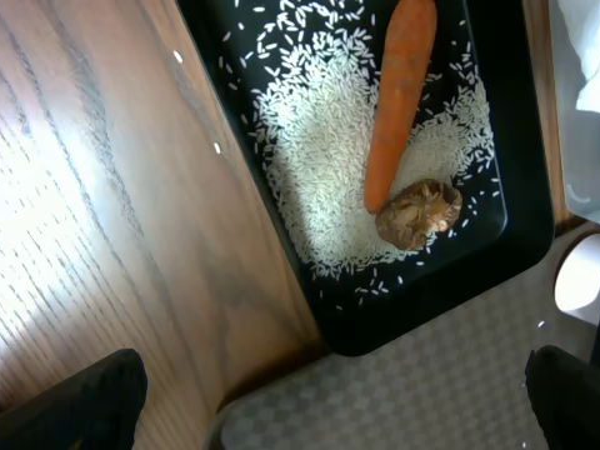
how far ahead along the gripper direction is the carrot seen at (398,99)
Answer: Around 0.184 m
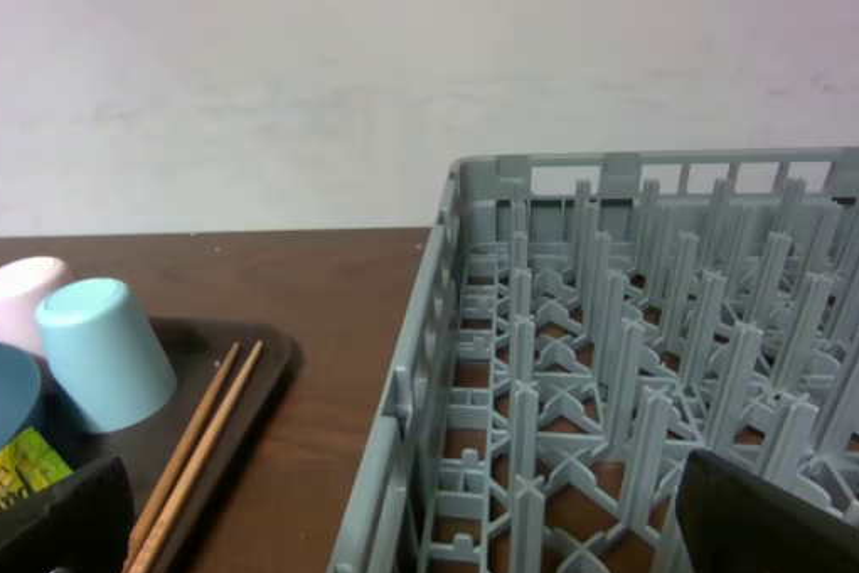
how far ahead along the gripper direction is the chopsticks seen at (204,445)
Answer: Around 0.190 m
